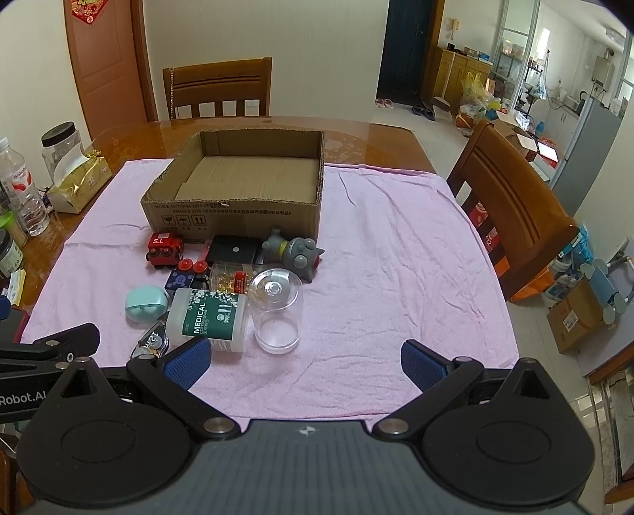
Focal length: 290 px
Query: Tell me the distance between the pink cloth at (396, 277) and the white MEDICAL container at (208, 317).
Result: 24.6 centimeters
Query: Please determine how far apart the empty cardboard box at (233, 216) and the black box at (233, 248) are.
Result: 4.3 centimeters
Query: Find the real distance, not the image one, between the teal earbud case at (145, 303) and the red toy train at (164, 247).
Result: 9.0 centimeters
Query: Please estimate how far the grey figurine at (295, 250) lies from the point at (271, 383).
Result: 16.0 centimeters
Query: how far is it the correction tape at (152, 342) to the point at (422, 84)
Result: 424.9 centimeters
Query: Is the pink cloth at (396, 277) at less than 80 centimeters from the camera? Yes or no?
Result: yes
